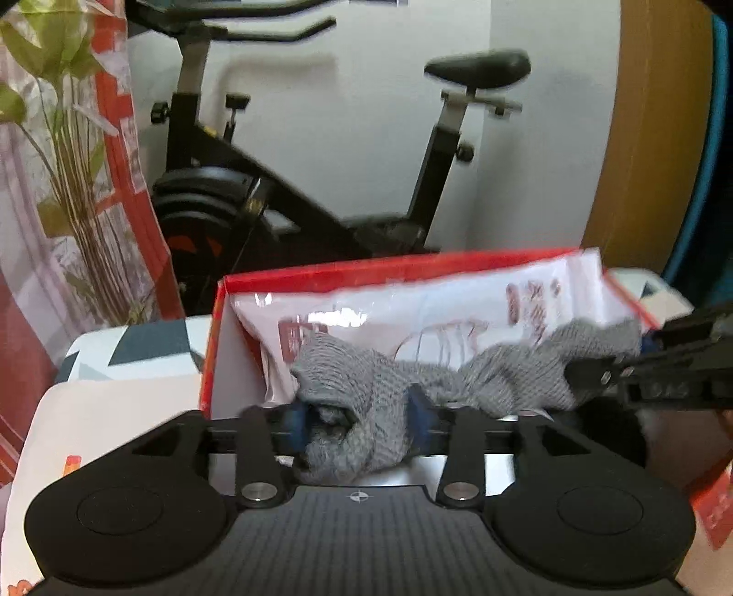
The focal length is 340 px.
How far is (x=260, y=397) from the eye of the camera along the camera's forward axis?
0.722 ft

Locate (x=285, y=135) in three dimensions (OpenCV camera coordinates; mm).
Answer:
(-215, -498, 880)

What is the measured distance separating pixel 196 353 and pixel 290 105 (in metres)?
0.794

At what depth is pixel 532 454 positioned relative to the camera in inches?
2.75

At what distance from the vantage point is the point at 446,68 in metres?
0.588

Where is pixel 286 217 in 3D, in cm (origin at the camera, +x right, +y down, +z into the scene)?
(-17.3, -21.1, 76.8)

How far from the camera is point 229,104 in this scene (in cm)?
57.9

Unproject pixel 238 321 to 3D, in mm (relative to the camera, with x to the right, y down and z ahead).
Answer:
(-82, 9, 222)

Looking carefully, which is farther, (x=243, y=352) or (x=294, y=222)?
(x=294, y=222)

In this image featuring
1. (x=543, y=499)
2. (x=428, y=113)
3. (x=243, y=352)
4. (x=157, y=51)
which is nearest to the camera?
(x=543, y=499)

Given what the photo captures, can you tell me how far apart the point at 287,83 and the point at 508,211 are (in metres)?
0.731

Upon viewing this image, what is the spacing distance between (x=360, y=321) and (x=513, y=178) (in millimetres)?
856

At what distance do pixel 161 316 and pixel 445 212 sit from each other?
0.937 m

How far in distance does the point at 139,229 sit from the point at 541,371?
63.8 centimetres

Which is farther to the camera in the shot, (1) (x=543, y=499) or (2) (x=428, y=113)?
(2) (x=428, y=113)

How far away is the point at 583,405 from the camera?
173mm

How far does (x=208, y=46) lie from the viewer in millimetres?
493

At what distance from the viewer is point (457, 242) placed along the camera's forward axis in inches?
47.91

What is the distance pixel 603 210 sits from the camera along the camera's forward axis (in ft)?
1.762

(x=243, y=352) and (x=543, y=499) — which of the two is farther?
(x=243, y=352)

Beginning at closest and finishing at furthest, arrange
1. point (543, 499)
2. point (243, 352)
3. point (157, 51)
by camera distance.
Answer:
point (543, 499) → point (243, 352) → point (157, 51)

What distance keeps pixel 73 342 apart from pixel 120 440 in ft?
0.663

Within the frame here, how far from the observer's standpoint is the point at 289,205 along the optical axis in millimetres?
750
